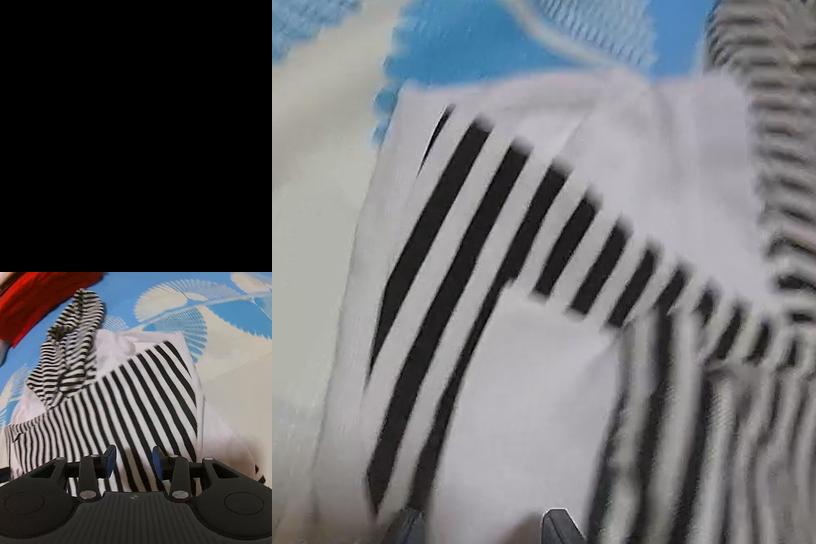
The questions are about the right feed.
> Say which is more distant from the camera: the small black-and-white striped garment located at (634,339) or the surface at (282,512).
small black-and-white striped garment located at (634,339)
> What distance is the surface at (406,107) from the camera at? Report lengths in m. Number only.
0.236
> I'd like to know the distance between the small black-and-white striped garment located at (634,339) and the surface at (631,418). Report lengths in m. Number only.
0.031
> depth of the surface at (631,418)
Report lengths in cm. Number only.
21.7
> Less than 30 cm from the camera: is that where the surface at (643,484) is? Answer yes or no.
Yes.
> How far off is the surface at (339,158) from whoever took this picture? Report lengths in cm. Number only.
21.8
